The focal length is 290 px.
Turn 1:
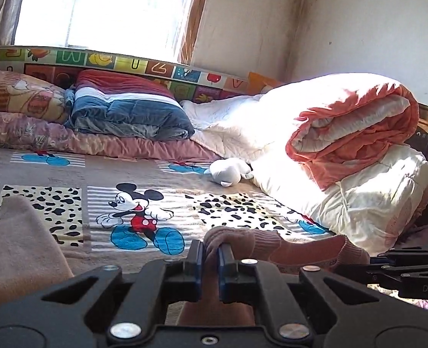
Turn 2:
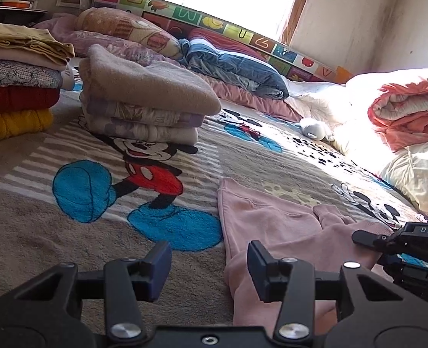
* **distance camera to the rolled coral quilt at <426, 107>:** 0.884 m
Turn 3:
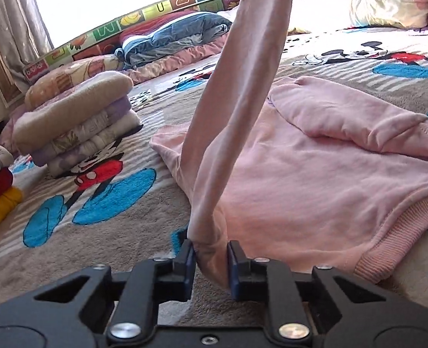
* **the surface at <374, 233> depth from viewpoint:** 0.154 m
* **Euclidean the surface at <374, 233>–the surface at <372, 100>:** 0.177 m
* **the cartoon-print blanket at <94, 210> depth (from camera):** 0.300 m
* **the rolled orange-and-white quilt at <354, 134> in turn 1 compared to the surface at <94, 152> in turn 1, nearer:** The rolled orange-and-white quilt at <354, 134> in turn 1
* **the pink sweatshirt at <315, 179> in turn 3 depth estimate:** 0.216 m
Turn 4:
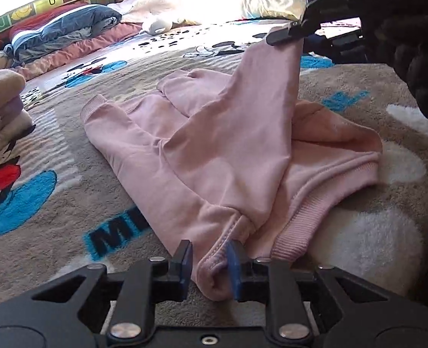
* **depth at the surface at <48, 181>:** 0.274 m
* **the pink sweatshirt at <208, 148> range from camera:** 0.246 m
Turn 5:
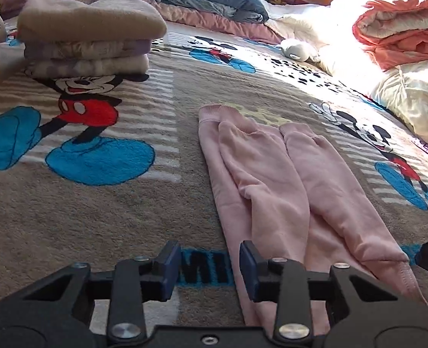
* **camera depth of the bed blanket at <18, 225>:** 0.179 m
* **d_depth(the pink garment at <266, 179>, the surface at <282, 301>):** 0.214 m
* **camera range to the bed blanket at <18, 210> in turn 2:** 0.229 m
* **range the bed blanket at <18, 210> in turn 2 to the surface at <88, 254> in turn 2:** 0.090 m
